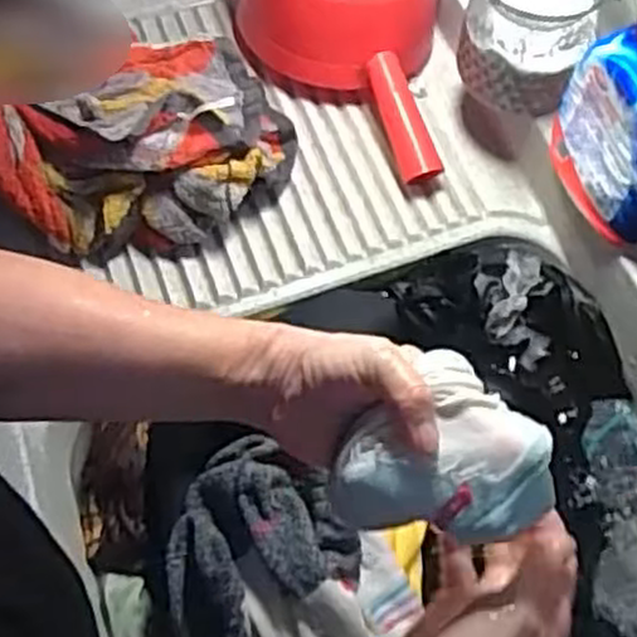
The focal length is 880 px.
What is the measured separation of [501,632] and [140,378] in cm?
22.3

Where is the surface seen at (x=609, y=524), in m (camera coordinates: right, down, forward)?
(0.212, 0.147, 0.664)

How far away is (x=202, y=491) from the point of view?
639mm

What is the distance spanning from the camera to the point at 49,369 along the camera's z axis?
0.451 meters

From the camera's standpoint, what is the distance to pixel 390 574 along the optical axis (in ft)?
2.036

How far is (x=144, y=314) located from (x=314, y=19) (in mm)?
346

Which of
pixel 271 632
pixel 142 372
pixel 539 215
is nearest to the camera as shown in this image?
pixel 142 372

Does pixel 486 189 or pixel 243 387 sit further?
pixel 486 189

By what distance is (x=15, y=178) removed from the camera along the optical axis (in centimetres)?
64.0

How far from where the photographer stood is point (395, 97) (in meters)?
0.740

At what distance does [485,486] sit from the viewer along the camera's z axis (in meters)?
0.463

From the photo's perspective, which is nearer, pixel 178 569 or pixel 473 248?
pixel 178 569

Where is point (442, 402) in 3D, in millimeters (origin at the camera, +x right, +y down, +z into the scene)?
(65, 42, 473)

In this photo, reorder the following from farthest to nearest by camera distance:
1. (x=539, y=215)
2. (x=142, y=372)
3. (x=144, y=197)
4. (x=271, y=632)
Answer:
(x=539, y=215) → (x=144, y=197) → (x=271, y=632) → (x=142, y=372)

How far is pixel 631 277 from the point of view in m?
0.650

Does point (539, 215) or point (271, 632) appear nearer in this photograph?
point (271, 632)

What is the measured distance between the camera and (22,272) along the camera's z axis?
0.449 meters

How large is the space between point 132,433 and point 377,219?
10.19 inches

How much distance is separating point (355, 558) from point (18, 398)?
26.3cm

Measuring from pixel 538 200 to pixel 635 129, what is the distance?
19.4 cm

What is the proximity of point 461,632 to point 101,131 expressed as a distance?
1.337 ft

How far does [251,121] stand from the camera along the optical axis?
71.3cm

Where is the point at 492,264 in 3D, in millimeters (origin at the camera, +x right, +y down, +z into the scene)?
(146, -46, 737)
